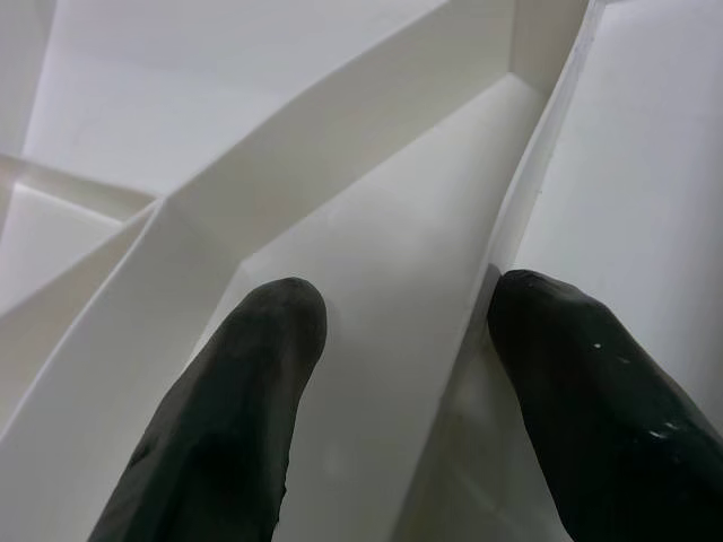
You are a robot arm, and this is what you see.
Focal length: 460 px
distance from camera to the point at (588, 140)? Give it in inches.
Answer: 4.8 in
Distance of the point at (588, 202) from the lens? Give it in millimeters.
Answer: 115 mm
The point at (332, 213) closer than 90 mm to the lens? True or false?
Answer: false
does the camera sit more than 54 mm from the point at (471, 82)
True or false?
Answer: true
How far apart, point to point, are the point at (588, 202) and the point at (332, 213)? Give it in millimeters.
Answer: 68 mm
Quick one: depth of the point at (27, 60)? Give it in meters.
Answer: 0.189 m
